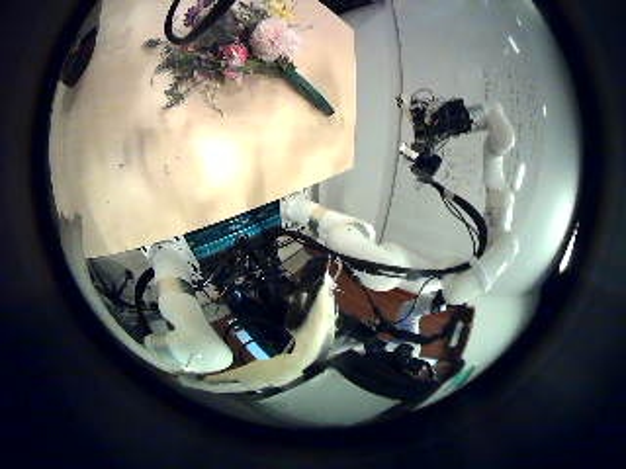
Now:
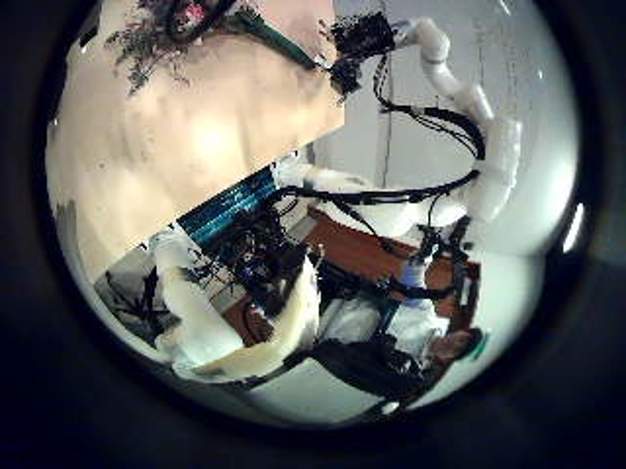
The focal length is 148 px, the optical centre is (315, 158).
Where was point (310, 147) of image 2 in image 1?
[316, 186]
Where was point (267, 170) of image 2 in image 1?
[275, 204]
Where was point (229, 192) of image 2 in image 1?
[237, 218]
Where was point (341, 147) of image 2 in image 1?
[346, 187]
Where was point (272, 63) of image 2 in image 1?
[296, 107]
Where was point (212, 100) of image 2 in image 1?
[239, 133]
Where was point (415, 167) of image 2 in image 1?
[417, 213]
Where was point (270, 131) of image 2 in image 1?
[285, 169]
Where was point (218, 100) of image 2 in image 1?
[244, 134]
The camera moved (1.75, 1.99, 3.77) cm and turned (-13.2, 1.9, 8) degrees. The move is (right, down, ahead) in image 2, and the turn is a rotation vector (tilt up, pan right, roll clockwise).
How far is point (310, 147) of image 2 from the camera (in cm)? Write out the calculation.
Same point in image 1: (316, 186)
Lens distortion: small
Without the rotation = (316, 186) rotated by (13.2, -1.9, -8) degrees = (313, 152)
Shift in y = 152 − 147 = 5 px, too small to triangulate
Estimated depth ≈ 159.5 cm
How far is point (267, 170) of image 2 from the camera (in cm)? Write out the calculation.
Same point in image 1: (275, 204)
Lens distortion: small
Without the rotation = (275, 204) rotated by (13.2, -1.9, -8) degrees = (276, 174)
Shift in x = 276 − 267 = 9 px, too small to triangulate
Estimated depth ≈ 48.3 cm
